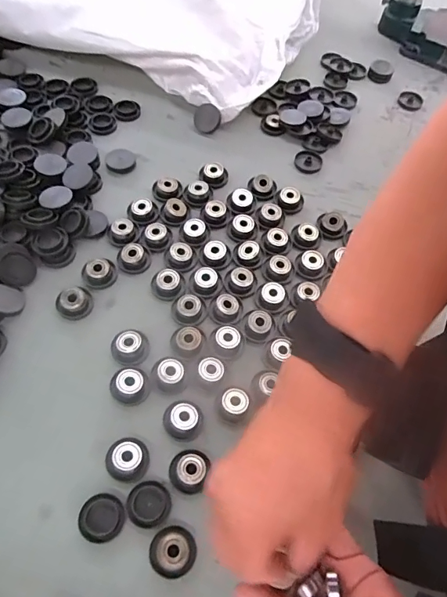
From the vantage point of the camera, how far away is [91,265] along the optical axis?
420 mm

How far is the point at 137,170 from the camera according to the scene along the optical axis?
509 millimetres

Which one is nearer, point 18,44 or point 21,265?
point 21,265

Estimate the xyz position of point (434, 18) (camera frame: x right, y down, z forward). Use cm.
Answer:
(31.4, -41.5, 67.3)

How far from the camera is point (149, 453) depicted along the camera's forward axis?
34.9 centimetres

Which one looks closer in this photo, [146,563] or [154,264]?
[146,563]

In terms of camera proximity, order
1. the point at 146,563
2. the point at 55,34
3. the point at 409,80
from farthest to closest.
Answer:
the point at 409,80 > the point at 55,34 > the point at 146,563

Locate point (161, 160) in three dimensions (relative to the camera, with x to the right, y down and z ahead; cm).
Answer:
(-7.1, -16.0, 52.4)

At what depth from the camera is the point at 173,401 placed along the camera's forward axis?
371 millimetres

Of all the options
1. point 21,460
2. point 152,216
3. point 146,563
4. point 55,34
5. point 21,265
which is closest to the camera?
point 146,563

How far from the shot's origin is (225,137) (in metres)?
0.553

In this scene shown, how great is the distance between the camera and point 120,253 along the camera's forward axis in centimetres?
43.5

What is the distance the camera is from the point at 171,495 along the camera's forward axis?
0.333 m

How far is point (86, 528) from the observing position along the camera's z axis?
314mm

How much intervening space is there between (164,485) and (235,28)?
546mm

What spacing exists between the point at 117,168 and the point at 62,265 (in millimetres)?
132

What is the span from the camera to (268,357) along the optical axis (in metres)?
0.395

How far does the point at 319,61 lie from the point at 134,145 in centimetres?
30.7

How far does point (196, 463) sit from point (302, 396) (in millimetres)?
141

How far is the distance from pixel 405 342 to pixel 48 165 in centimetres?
41.0

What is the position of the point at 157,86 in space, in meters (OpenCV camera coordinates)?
(-0.085, -0.274, 0.589)

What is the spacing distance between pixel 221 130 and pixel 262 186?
11.1cm
